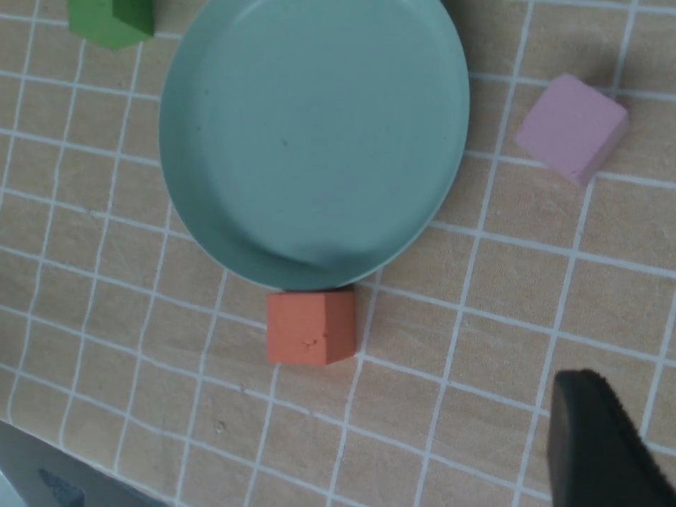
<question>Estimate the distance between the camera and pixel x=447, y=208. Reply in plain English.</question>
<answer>As far as I can tell, pixel x=447, y=208 is 32.7 centimetres from the camera.</answer>
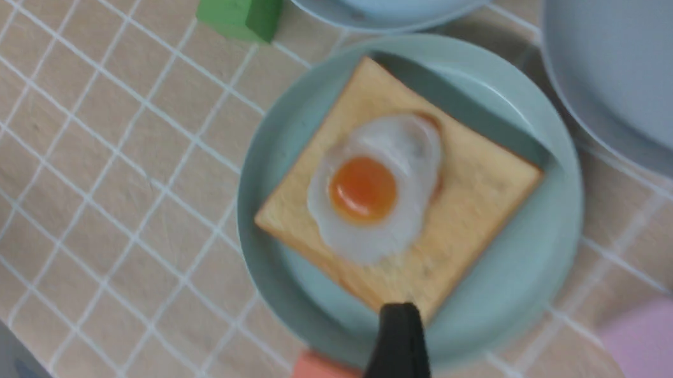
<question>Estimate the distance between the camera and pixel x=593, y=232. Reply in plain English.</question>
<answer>As far as I can tell, pixel x=593, y=232 is 29.5 centimetres from the camera.</answer>
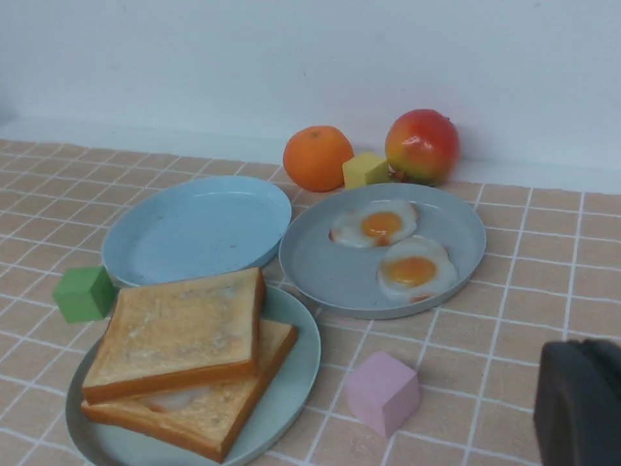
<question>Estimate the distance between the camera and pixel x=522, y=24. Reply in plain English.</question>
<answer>As far as I can tell, pixel x=522, y=24 is 53.9 centimetres from the camera.</answer>
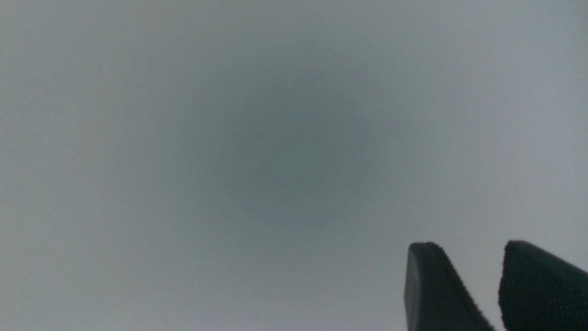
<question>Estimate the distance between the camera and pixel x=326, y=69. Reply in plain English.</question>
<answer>As far as I can tell, pixel x=326, y=69 is 31.6 centimetres from the camera.</answer>
